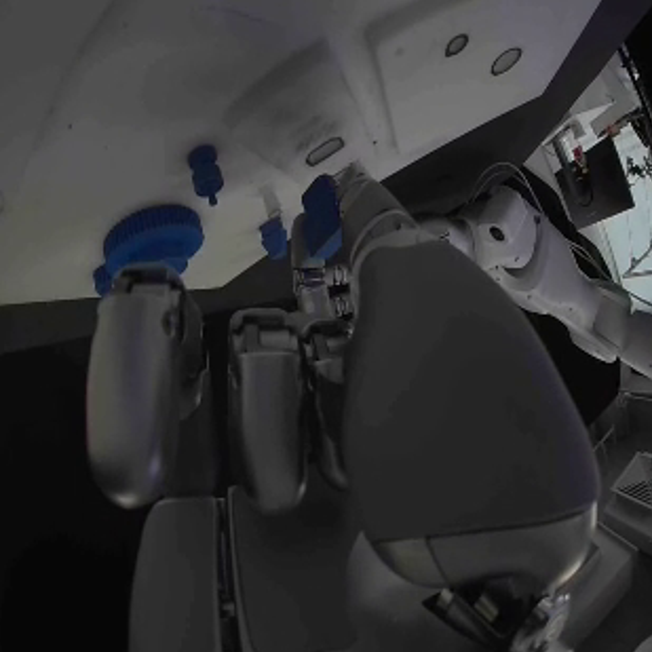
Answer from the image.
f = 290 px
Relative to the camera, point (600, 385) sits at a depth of 100.5 centimetres.
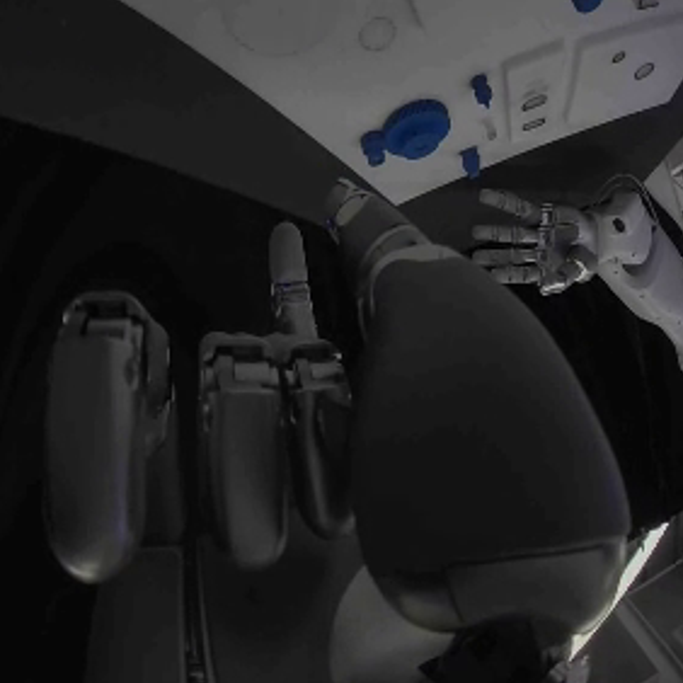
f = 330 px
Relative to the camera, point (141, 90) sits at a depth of 16.1 centimetres.
